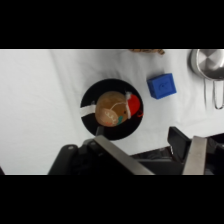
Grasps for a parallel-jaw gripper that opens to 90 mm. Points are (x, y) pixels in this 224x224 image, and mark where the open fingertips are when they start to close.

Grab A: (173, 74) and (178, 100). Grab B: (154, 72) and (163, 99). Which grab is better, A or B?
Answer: B

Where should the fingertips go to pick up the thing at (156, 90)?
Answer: [[156, 72], [163, 99]]

